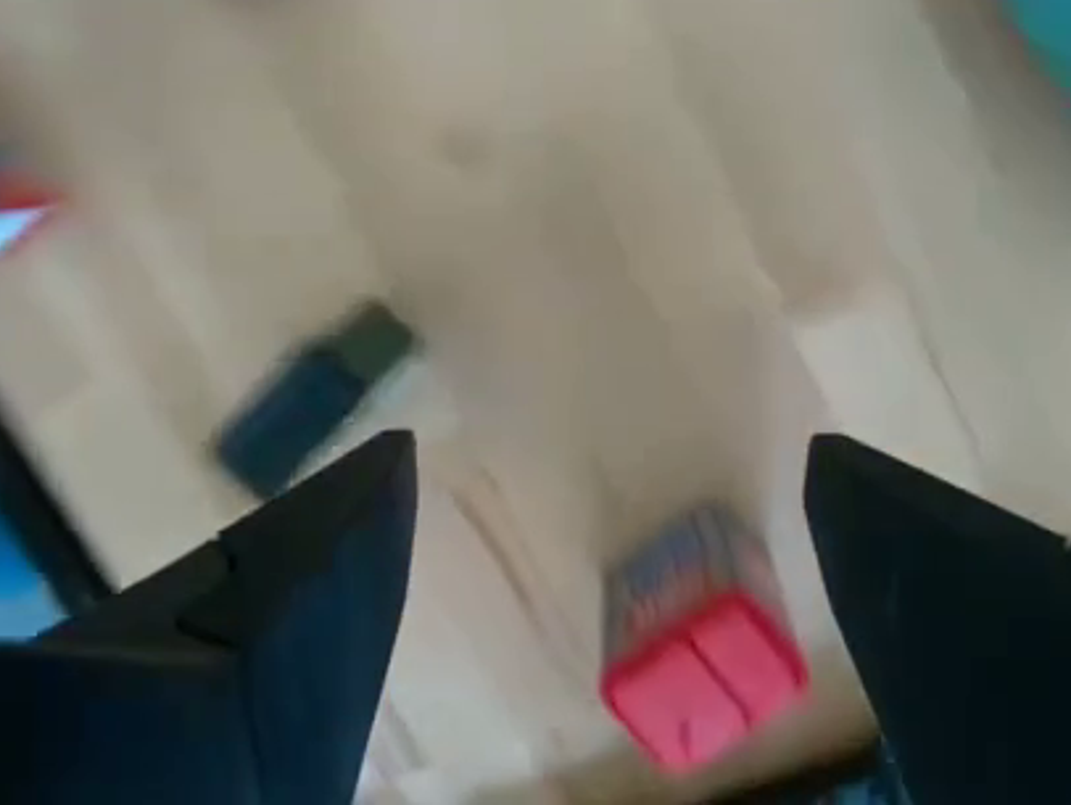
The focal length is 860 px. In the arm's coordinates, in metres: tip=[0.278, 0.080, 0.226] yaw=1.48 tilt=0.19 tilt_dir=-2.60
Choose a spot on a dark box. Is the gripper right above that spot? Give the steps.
Dark box: pixel (312, 394)
Where the gripper would land: (637, 249)
Error right in the picture ≈ -0.105 m
Error up in the picture ≈ -0.041 m
Picture right, in the arm's axes = (cos(yaw), sin(yaw)) = (cos(1.48), sin(1.48)) = (0.091, 0.996)
Picture up, in the arm's axes = (-sin(yaw), cos(yaw)) = (-0.996, 0.091)
Move = error right × picture right + error up × picture up = -0.105 × (0.091, 0.996) + (-0.041) × (-0.996, 0.091) = (0.031, -0.108) m
Target = tip + move = (0.278, 0.080) + (0.031, -0.108) = (0.309, -0.028) m
Distance to move = √(0.031² + (-0.108)²) = 0.112 m
Lined up (within 0.02 m)? 0.112 ≥ 0.02, so no
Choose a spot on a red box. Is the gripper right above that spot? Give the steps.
Red box: pixel (703, 674)
Where the gripper would land: (637, 249)
Error right in the picture ≈ 0.026 m
Error up in the picture ≈ -0.136 m
Picture right, in the arm's axes = (cos(yaw), sin(yaw)) = (cos(1.48), sin(1.48)) = (0.091, 0.996)
Picture up, in the arm's axes = (-sin(yaw), cos(yaw)) = (-0.996, 0.091)
Move = error right × picture right + error up × picture up = 0.026 × (0.091, 0.996) + (-0.136) × (-0.996, 0.091) = (0.138, 0.014) m
Target = tip + move = (0.278, 0.080) + (0.138, 0.014) = (0.416, 0.094) m
Distance to move = √(0.138² + 0.014²) = 0.139 m
Lined up (within 0.02 m)? 0.139 ≥ 0.02, so no
